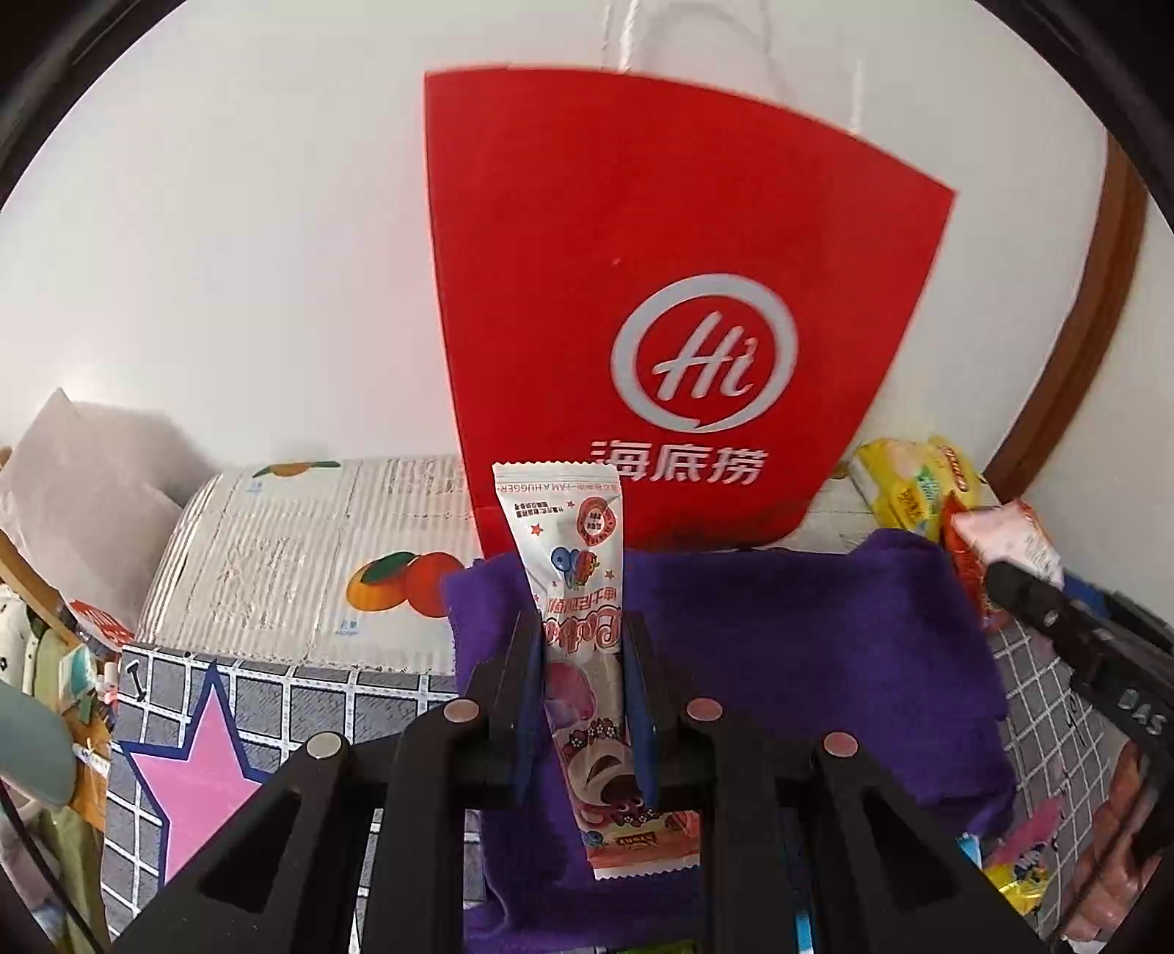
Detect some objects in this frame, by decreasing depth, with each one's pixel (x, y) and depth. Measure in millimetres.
- yellow snack bag: [905, 484], 312 mm
- white cardboard box: [332, 563], 282 mm
- purple cloth: [880, 643], 258 mm
- red paper bag: [705, 295], 160 mm
- red and white snack packet: [565, 520], 119 mm

